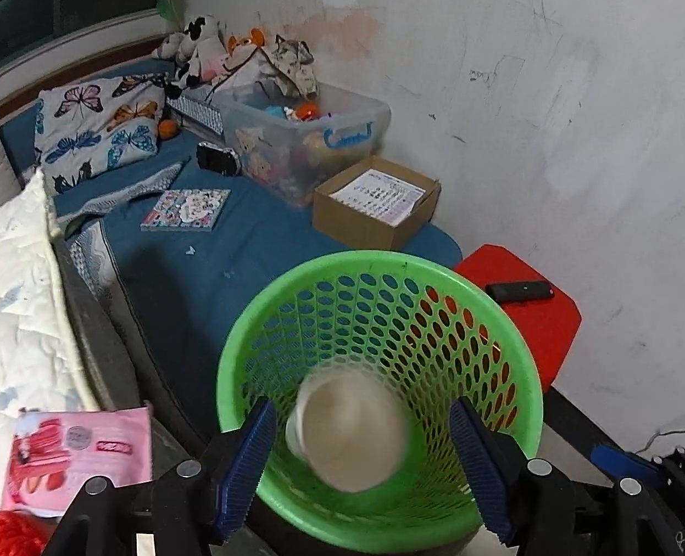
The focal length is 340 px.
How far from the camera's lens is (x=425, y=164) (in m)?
0.82

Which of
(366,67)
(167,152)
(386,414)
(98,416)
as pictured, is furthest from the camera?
(167,152)

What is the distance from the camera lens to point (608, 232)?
53.9cm

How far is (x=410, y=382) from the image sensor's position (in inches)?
16.99

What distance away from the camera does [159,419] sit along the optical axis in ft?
1.54

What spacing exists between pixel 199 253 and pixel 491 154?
2.258ft

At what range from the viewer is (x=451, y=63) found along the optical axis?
24.83 inches

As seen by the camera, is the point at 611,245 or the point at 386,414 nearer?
the point at 386,414

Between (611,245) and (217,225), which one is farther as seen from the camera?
(217,225)

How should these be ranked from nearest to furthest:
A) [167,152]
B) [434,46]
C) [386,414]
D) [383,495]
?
1. [383,495]
2. [386,414]
3. [434,46]
4. [167,152]

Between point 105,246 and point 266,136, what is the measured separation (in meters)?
0.49

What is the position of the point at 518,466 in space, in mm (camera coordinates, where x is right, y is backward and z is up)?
(46, -70, -48)

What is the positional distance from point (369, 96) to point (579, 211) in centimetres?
61.0

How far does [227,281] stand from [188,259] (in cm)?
12.2

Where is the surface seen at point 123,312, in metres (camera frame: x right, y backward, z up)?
(-0.457, -0.598, -0.057)

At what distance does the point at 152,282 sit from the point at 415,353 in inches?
22.13

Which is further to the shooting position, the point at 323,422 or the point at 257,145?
the point at 257,145

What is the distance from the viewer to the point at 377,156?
36.28 inches

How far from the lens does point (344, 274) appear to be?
1.115 ft

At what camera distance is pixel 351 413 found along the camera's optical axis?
41.7cm

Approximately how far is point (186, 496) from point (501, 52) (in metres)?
0.80

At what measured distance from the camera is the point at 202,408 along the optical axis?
48.3 cm

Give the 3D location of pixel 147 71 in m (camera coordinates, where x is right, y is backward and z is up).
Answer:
(-0.860, -1.104, 0.937)
